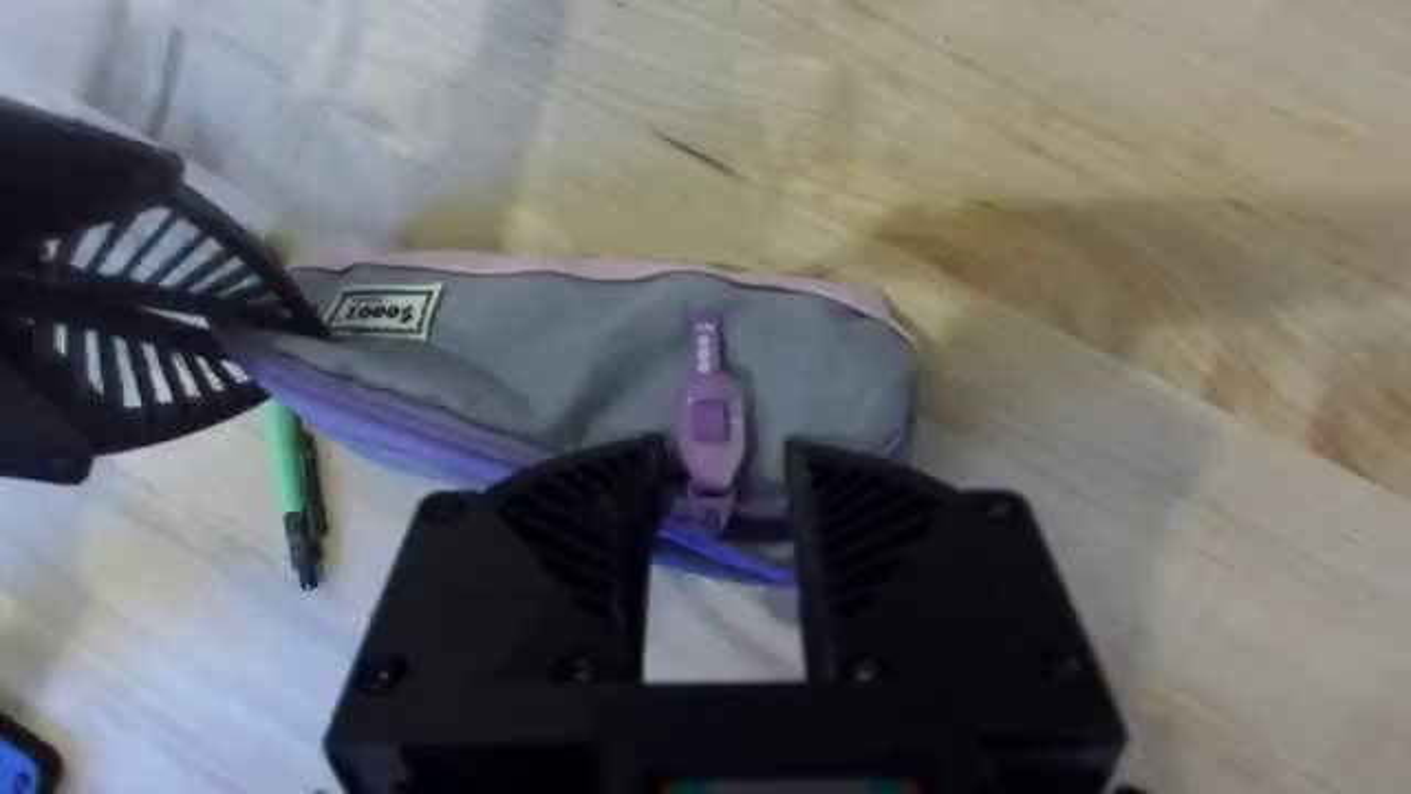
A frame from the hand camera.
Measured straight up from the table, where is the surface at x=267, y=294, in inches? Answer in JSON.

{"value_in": 3.2}

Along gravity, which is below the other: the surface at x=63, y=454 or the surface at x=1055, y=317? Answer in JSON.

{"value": "surface at x=1055, y=317"}

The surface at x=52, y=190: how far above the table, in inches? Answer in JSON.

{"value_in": 5.0}

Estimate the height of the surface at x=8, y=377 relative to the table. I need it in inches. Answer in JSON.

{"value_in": 5.3}

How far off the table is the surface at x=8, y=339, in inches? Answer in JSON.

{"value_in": 5.1}

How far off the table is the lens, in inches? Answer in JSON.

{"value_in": 11.1}

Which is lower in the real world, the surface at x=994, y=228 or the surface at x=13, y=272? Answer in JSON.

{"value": "surface at x=994, y=228"}

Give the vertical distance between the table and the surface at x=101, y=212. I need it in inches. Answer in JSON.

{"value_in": 4.7}

